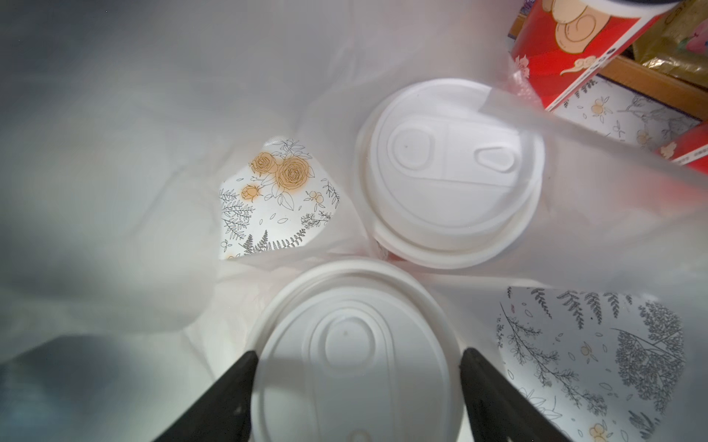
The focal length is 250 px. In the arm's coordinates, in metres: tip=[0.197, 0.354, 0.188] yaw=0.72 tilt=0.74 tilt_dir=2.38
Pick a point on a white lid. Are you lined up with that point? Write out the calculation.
White lid: pixel (357, 375)
Going straight down, the gripper lands at: (358, 364)
Error right in the picture ≈ 0.000 m
Error up in the picture ≈ -0.001 m
Picture right, in the arm's axes = (cos(yaw), sin(yaw)) = (cos(0.72), sin(0.72)) = (0.752, 0.659)
Picture up, in the arm's axes = (-sin(yaw), cos(yaw)) = (-0.659, 0.752)
Move = error right × picture right + error up × picture up = 0.000 × (0.752, 0.659) + (-0.001) × (-0.659, 0.752) = (0.001, -0.001) m
Goal = tip + move = (0.197, 0.354) + (0.001, -0.001) = (0.198, 0.353) m
Distance to move = √(0.001² + (-0.001)²) = 0.001 m
Lined up (within 0.02 m)? 0.001 < 0.02, so yes
